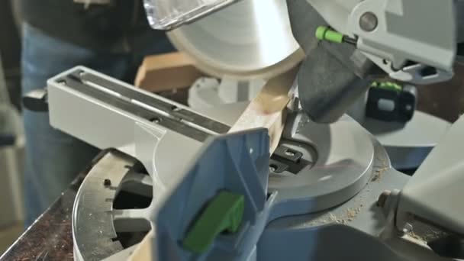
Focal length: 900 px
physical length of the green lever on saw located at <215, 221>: 78 millimeters
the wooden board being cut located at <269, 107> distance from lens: 1215 millimeters
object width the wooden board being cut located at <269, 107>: 50 millimeters
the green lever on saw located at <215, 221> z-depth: 917 millimeters
